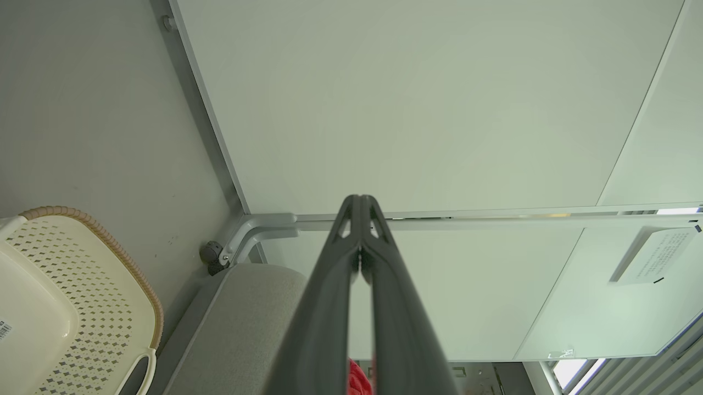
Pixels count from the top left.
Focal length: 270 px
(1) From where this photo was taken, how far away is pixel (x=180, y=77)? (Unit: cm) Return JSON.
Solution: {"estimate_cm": 70.8}
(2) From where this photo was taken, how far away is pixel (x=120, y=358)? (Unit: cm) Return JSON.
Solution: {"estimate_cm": 39.9}
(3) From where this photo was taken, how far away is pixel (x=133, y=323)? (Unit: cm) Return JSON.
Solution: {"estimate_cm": 42.7}
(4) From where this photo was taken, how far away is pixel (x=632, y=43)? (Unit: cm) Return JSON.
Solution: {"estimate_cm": 57.8}
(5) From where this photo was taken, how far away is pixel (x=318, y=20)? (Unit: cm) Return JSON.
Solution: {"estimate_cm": 59.8}
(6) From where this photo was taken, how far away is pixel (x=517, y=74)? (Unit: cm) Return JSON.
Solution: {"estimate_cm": 63.6}
